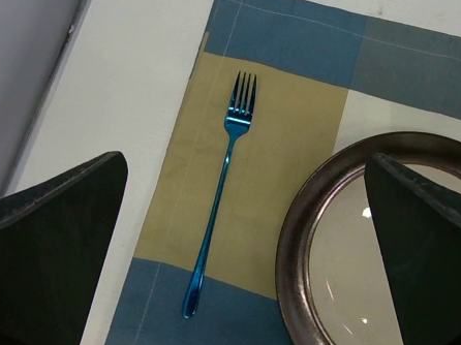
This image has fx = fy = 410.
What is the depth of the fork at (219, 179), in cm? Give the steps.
Physical size ≈ 20.8 cm
Opposite edges: (182, 309), (250, 75)
Size in pixels = √((250 − 182)² + (309 − 75)²) = 244 px
Depth = focal length × physical size / size in pixels = 410 × 20.8 / 244 = 35.0 cm
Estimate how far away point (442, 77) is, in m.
0.378
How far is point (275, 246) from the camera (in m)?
0.339
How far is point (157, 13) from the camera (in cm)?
40.2
